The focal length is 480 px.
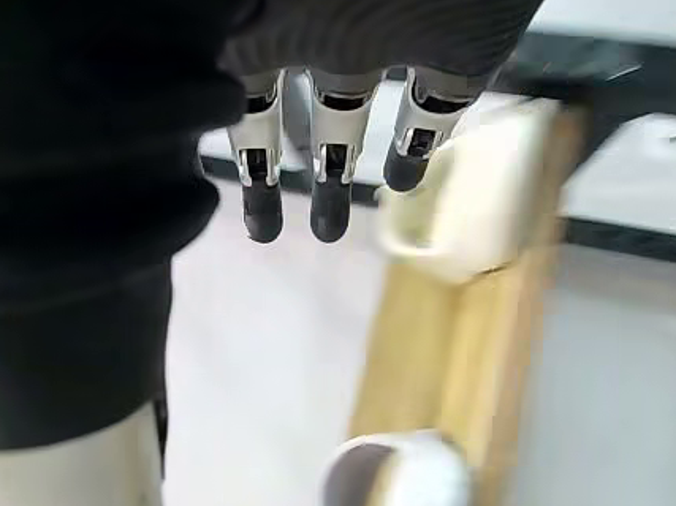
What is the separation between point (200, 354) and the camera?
556 millimetres

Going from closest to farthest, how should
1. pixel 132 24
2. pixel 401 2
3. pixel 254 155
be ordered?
pixel 132 24 < pixel 401 2 < pixel 254 155

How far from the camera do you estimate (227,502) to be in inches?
20.65

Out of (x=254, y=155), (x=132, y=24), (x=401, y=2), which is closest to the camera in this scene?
(x=132, y=24)

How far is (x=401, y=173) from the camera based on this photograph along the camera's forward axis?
0.559ft

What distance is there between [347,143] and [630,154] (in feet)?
0.862

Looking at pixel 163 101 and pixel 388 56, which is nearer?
pixel 163 101

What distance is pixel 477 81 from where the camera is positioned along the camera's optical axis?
9.8 centimetres

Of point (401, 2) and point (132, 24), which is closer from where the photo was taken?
point (132, 24)

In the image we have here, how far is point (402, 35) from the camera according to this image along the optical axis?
0.070 metres

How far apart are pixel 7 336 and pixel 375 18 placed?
0.058 meters

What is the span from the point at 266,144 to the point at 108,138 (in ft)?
0.344

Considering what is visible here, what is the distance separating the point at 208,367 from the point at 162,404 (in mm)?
520

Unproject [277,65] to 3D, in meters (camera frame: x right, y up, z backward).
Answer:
(-0.009, 0.029, -0.073)

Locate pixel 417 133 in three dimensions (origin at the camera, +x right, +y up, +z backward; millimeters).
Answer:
(23, 35, -142)

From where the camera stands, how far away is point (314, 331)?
53.7cm

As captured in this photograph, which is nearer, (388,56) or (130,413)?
(130,413)

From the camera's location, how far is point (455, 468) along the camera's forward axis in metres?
0.266

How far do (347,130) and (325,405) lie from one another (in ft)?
1.438

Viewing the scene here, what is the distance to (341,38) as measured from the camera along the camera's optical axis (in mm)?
68

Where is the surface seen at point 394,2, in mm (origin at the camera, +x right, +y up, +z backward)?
(7, 32, -63)

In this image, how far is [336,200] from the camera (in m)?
0.164
